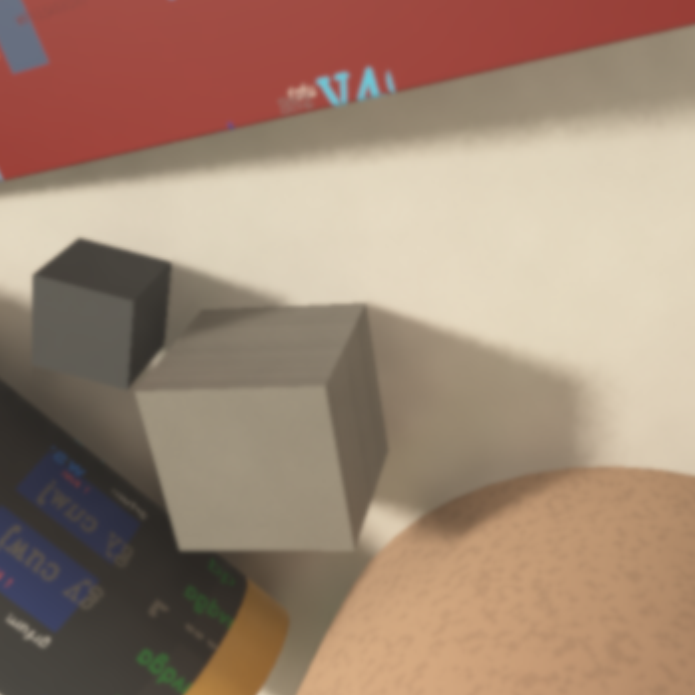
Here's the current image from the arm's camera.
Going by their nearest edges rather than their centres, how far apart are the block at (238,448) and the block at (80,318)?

0.3 in

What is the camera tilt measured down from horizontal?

60 degrees

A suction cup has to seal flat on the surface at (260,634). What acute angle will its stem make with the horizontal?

2 degrees

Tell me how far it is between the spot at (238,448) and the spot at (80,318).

1.9 in

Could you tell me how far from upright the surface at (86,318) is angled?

90 degrees

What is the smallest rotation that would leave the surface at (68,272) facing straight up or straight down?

89 degrees

